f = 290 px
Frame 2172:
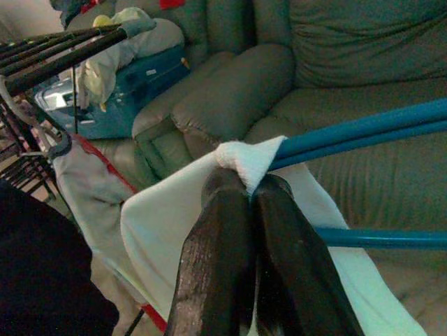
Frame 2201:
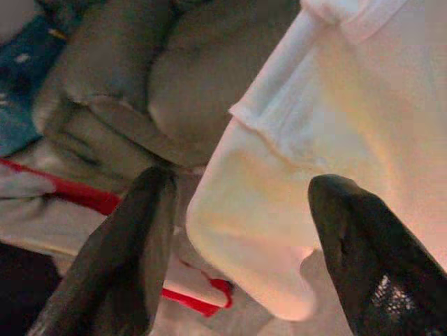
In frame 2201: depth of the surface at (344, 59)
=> 10.6 centimetres.
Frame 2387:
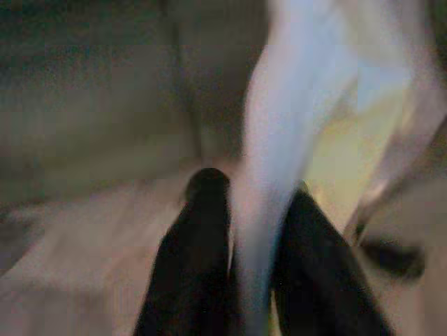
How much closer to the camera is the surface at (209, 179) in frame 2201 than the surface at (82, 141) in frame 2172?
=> 37.8 centimetres.
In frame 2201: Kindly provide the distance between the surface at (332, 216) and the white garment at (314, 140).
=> 4.5 centimetres.
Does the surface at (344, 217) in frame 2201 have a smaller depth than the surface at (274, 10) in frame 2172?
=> Yes.
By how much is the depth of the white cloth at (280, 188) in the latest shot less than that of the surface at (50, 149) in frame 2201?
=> 86.7 centimetres.
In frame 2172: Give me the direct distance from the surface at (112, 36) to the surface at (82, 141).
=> 18.7 centimetres.
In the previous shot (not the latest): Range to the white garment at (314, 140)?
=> 11.8 centimetres.
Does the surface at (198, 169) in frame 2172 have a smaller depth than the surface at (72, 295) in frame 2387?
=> Yes.
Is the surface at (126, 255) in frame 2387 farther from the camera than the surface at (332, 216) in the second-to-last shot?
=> Yes.
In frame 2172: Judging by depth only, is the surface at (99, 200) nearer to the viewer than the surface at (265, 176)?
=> No.
